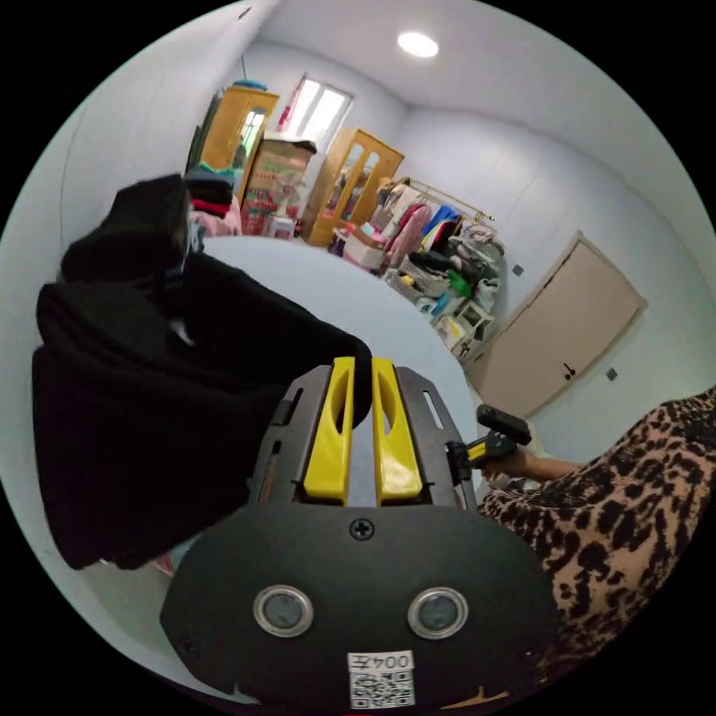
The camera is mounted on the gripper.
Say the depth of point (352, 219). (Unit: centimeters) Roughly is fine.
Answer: Close to 361cm.
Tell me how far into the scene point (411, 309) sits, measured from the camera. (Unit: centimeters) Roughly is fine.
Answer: About 110cm from the camera.
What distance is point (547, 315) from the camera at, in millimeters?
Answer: Somewhere near 1868mm.
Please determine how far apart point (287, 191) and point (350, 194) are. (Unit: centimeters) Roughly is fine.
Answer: 164cm
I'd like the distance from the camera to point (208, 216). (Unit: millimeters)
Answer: The depth is 1118mm.
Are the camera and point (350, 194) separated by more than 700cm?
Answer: no
